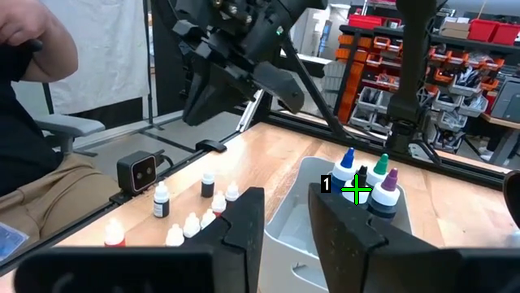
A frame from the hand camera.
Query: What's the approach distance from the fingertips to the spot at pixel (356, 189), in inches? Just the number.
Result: 6.2
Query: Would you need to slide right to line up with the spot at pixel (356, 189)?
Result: yes
